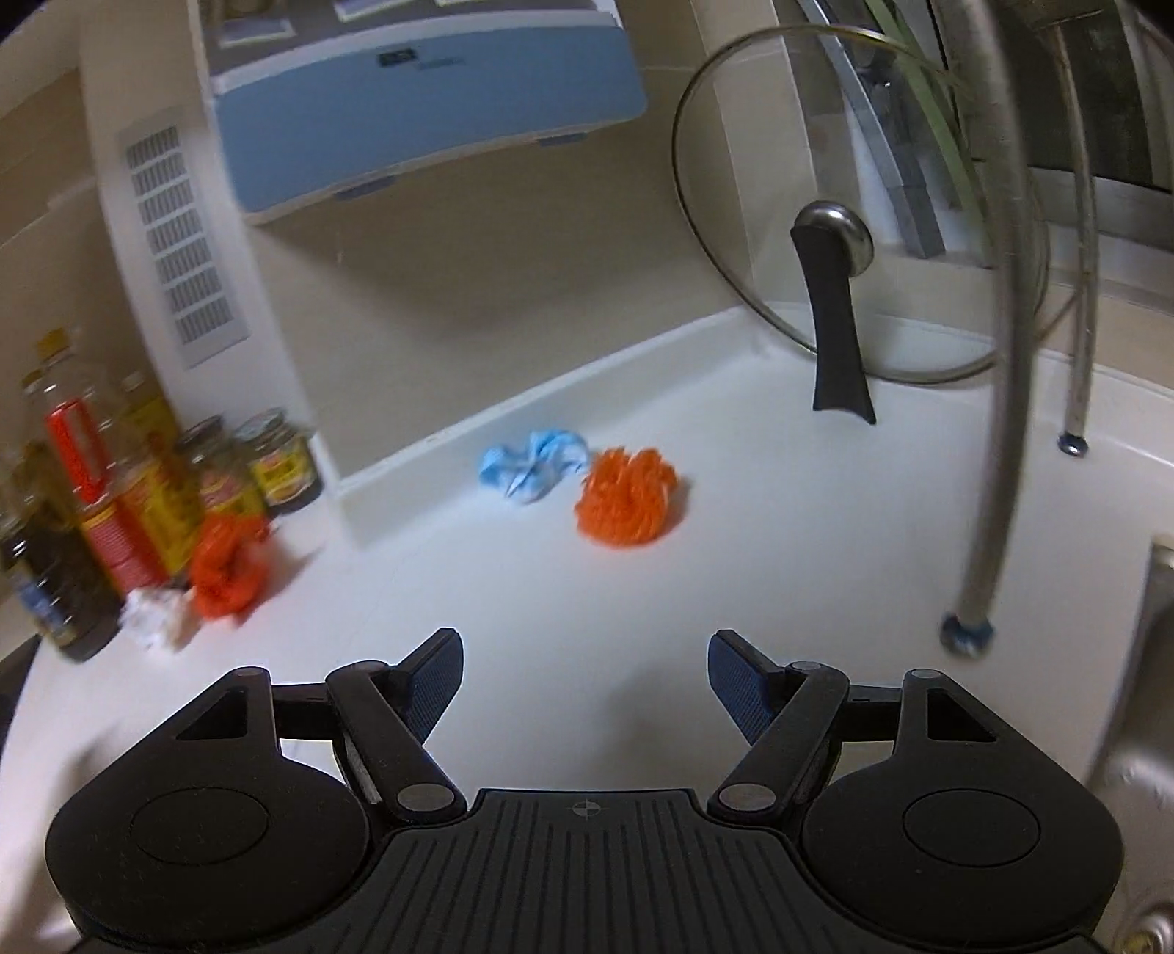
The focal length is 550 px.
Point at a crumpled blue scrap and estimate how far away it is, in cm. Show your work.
Pixel: (531, 466)
Opposite edges: (481, 484), (590, 448)
Span in the image = sqrt((590 - 481)^2 + (484 - 448)^2) = 115 px
Actual span: about 8.9 cm
Distance from the camera = focal length * actual span / span in the image = 550 * 8.9 / 115 = 42.6 cm
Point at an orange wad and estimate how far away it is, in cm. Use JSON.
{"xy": [628, 495], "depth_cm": 32.9}
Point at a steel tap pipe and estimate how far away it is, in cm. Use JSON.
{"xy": [998, 410], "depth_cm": 15.5}
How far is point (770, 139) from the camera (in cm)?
43.6
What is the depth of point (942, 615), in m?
0.230
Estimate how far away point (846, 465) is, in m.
0.360
